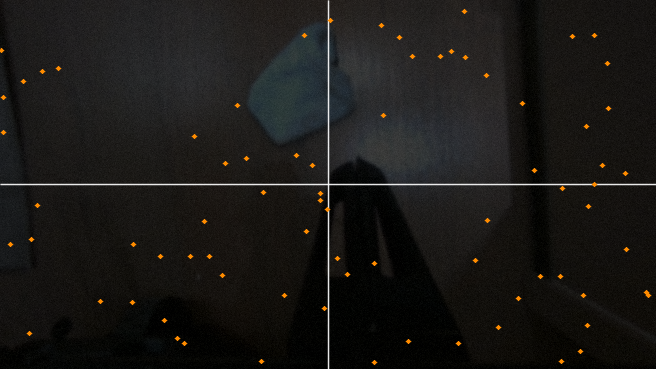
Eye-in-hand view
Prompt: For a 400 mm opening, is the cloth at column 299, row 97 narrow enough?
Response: Yep.

